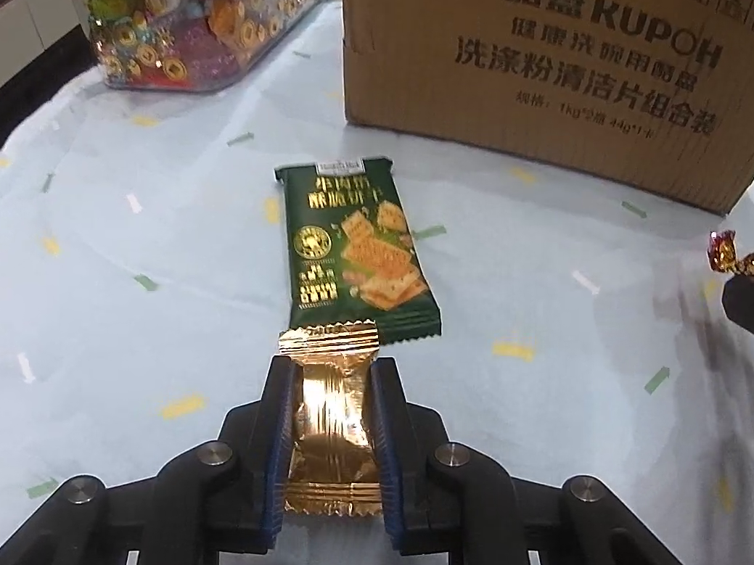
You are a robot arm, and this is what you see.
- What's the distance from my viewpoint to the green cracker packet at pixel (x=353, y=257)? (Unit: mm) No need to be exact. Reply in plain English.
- The camera is 162 millimeters from the green cracker packet at pixel (x=353, y=257).
